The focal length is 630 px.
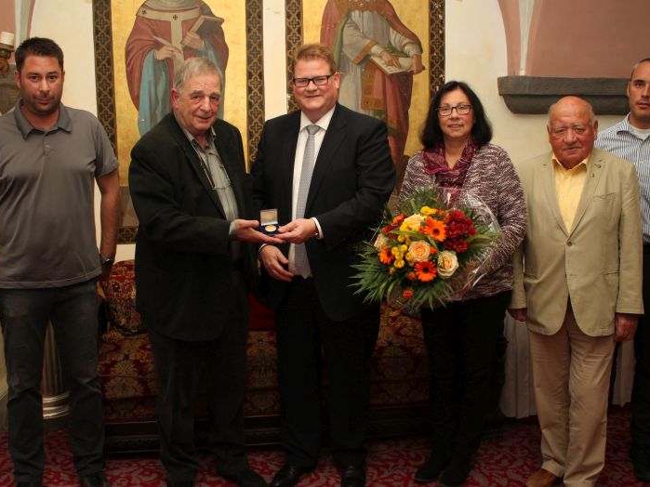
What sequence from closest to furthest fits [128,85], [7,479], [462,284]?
[462,284], [7,479], [128,85]

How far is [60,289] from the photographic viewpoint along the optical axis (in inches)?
115

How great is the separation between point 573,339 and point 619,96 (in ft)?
8.05

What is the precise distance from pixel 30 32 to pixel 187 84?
200 centimetres

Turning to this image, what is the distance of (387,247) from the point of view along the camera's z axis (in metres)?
2.56

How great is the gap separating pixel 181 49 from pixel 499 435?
3104 mm

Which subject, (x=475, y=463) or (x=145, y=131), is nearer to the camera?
(x=475, y=463)

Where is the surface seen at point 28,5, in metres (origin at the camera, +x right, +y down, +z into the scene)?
(-1.85, -1.49, 3.97)

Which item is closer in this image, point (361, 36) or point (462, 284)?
point (462, 284)

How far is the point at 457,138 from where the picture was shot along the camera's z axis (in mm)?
2875

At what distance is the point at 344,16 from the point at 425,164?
1.84 meters

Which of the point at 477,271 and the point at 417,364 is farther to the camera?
the point at 417,364

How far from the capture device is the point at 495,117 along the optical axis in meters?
4.53

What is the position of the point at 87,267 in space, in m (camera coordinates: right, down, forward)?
(-1.11, 0.11, 2.98)

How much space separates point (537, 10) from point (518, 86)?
0.53 m

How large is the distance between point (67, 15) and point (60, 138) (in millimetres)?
1596

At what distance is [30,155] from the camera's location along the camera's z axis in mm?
2806

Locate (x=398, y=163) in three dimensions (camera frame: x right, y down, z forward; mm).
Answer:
(526, -576, 4525)

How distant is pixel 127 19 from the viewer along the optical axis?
4118 mm

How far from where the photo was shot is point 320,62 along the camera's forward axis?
2725 millimetres

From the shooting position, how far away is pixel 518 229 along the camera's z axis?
276 cm

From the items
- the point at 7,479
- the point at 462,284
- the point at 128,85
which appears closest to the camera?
the point at 462,284

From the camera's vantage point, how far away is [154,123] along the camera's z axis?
13.8 ft
